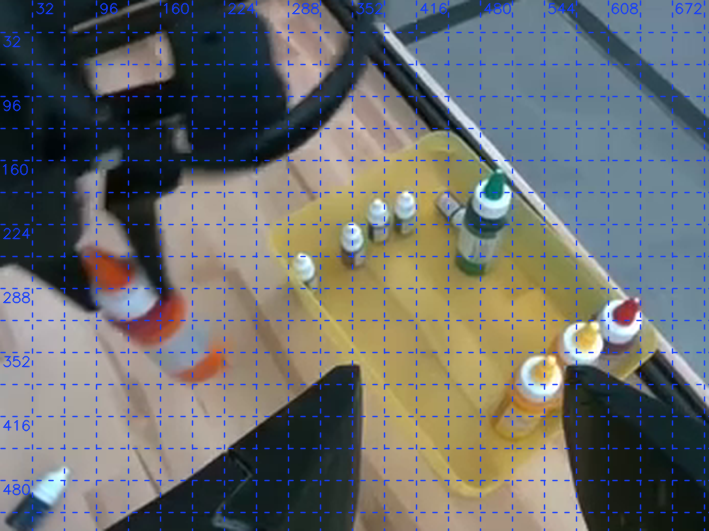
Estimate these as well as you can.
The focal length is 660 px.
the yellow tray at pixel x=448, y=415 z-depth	50.7 cm
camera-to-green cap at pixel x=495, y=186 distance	48.6 cm
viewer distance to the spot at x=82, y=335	54.8 cm
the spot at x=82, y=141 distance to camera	19.9 cm
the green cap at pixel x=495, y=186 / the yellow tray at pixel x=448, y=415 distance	17.8 cm
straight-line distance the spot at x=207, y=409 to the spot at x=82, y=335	12.2 cm
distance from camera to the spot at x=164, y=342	33.7 cm
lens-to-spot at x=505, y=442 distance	49.5 cm
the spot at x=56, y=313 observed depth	55.9 cm
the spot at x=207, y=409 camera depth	51.4 cm
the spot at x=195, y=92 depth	23.8 cm
